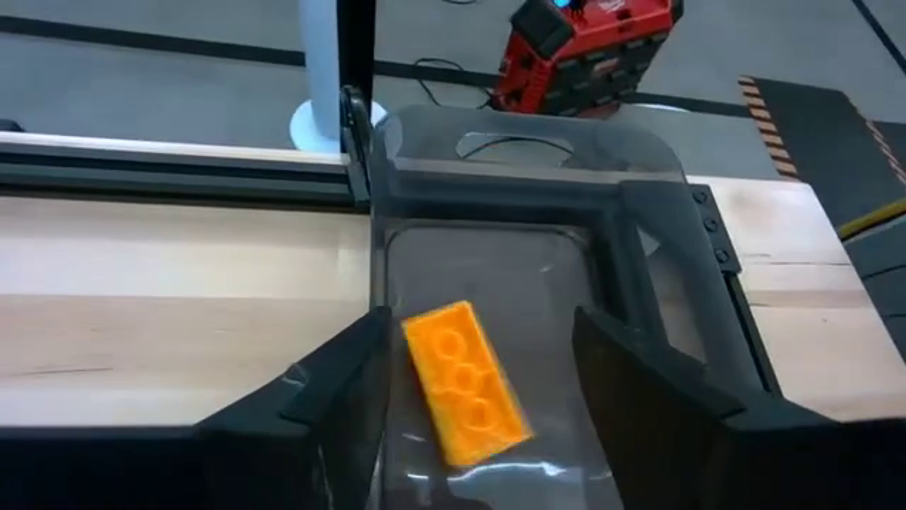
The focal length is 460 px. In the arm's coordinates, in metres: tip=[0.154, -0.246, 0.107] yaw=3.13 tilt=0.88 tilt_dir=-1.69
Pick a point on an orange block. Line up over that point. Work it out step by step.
Orange block: at (465, 381)
Going straight down, the gripper lands at: (449, 405)
Gap right in the picture: about 0.007 m
Gap up in the picture: about 0.010 m
Picture right, in the arm's axes = (cos(yaw), sin(yaw)) = (cos(3.13), sin(3.13)) = (-1.000, 0.012)
Picture up, in the arm's axes = (-sin(yaw), cos(yaw)) = (-0.012, -1.000)
Move = gap right * picture right + gap up * picture up = 0.007 * (-1.000, 0.012) + 0.010 * (-0.012, -1.000) = (-0.007, -0.010) m
New position = tip + move = (0.154, -0.246) + (-0.007, -0.010) = (0.147, -0.256) m
Distance to move = sqrt((-0.007)^2 + (-0.010)^2) = 0.012 m
Already lined up (within 0.02 m)? 0.012 < 0.02, so yes
